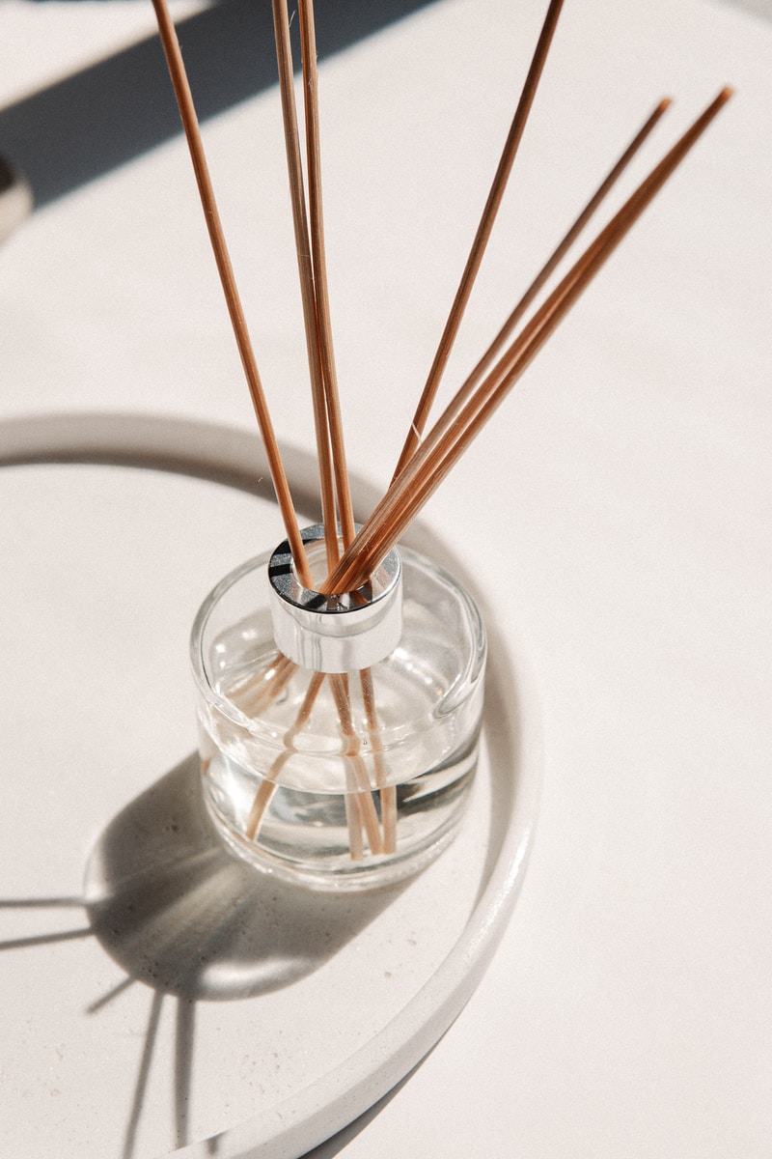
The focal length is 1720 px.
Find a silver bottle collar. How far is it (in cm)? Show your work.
Location: (334, 615)
Opposite edges: (268, 580), (399, 639)
Size in pixels = sqrt((399 - 268)**2 + (639 - 580)**2) = 144 px
Real size ~ 3.6 cm
Depth = focal length * real size / size in pixels = 1720 * 3.6 / 144 = 43.0 cm
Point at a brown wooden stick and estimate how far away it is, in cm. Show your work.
Location: (503, 377)
Opposite edges: (336, 589), (729, 88)
Size in pixels = sqrt((729 - 336)**2 + (589 - 88)**2) = 637 px
Real size ~ 14.3 cm
Depth = focal length * real size / size in pixels = 1720 * 14.3 / 637 = 38.6 cm
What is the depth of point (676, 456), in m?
0.63
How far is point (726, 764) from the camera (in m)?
0.52
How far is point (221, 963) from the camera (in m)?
0.46
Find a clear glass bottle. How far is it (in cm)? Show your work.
Location: (337, 717)
Opposite edges: (319, 528), (341, 887)
Size in pixels = sqrt((341 - 319)**2 + (887 - 528)**2) = 360 px
Real size ~ 9.6 cm
Depth = focal length * real size / size in pixels = 1720 * 9.6 / 360 = 45.9 cm
